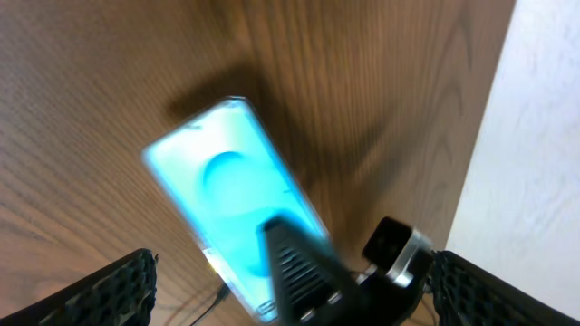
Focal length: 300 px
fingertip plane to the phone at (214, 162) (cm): 9.5
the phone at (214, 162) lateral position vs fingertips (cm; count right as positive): -4.8
